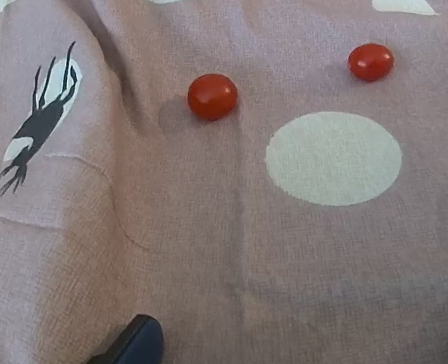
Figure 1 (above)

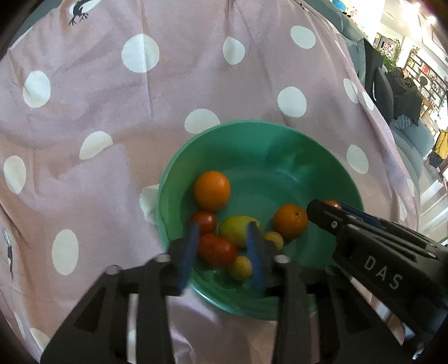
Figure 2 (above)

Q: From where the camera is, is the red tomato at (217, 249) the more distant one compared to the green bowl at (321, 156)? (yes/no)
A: No.
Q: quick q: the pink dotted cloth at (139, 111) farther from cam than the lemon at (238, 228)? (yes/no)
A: Yes.
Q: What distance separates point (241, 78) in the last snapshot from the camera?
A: About 31.6cm.
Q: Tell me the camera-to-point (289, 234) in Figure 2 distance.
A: About 17.6cm.
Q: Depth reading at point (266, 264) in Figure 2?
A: About 7.3cm.
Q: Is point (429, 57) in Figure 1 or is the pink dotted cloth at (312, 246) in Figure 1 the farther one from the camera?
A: Point (429, 57) in Figure 1.
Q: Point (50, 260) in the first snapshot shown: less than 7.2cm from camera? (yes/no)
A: No.
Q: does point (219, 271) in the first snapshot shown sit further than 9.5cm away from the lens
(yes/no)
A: Yes.
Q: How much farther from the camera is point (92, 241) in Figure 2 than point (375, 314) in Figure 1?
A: 6.5cm.
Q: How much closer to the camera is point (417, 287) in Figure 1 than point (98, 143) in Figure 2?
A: 12.9cm.
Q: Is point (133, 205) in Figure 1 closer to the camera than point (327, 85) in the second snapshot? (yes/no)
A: Yes.
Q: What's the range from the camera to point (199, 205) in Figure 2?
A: About 19.4cm.
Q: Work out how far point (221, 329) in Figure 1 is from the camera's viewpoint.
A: About 11.5cm.
